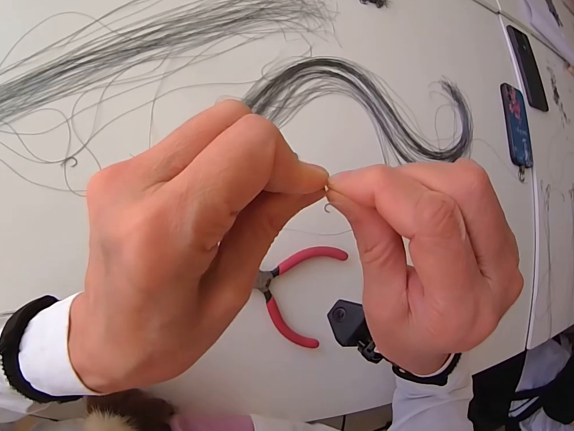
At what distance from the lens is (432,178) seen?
105 millimetres

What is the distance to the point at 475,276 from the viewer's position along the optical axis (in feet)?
0.330

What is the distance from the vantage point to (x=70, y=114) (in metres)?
0.260

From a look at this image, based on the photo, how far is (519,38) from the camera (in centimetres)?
52.6

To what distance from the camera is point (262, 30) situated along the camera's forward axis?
0.330 m

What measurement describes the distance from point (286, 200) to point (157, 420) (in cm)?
20.8

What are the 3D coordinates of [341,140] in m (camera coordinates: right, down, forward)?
(0.072, -0.095, 0.452)

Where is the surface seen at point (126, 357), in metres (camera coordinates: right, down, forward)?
(-0.051, 0.049, 0.103)

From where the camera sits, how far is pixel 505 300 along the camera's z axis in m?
0.105

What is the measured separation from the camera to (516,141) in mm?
472

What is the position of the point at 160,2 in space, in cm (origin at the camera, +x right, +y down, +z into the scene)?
(-12.2, -21.4, 29.4)

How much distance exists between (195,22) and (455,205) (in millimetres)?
309

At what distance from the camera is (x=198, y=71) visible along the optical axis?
304 millimetres

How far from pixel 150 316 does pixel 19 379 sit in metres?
0.105

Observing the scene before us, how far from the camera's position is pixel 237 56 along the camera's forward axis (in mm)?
320

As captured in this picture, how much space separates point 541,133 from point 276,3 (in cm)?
52.9
